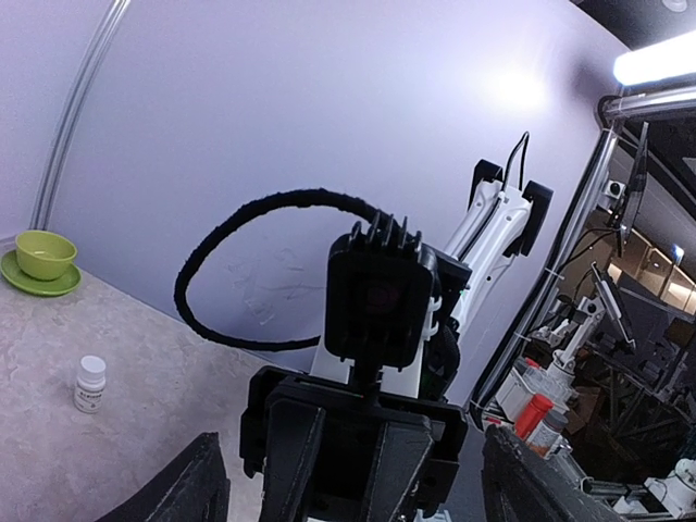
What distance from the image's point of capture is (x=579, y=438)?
2.310 m

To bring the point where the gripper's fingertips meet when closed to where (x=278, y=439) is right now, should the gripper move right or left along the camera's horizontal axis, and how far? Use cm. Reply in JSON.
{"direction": "left", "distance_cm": 2.7}

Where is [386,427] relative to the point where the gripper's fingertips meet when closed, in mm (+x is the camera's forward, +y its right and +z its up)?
(45, 13, -14)

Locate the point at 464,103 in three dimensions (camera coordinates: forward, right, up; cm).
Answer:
(64.5, 21.2, 28.9)

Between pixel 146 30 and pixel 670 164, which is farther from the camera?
pixel 670 164

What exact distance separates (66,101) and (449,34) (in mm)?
757

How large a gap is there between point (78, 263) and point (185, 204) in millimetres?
291

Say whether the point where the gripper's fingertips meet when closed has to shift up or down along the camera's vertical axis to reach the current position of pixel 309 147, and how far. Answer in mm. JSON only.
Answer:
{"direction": "up", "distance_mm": 251}

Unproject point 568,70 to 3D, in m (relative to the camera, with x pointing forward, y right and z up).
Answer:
(0.633, 0.449, 0.392)

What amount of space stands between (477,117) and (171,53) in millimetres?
592

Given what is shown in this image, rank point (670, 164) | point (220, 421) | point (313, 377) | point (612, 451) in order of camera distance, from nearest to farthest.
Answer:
point (313, 377) < point (220, 421) < point (612, 451) < point (670, 164)

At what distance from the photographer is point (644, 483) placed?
0.636m

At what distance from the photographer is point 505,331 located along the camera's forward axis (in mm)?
747

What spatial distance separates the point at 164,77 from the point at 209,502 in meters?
0.738

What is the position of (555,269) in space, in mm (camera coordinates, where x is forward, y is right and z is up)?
(700, 415, -15)

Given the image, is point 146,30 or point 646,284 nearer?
point 146,30

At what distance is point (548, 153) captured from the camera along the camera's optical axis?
671 mm

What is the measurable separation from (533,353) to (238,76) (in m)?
1.189

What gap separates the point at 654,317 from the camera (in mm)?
3016

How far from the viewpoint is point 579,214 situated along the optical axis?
68.4 cm

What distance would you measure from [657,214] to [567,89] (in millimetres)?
3943

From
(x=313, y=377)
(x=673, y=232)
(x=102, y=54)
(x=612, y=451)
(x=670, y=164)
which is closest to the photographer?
(x=313, y=377)

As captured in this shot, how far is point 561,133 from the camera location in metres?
0.662

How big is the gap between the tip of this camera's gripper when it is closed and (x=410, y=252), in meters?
0.061

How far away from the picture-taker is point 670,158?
269.6cm

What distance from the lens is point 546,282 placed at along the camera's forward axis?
0.707 meters

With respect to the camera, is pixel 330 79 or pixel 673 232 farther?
pixel 673 232
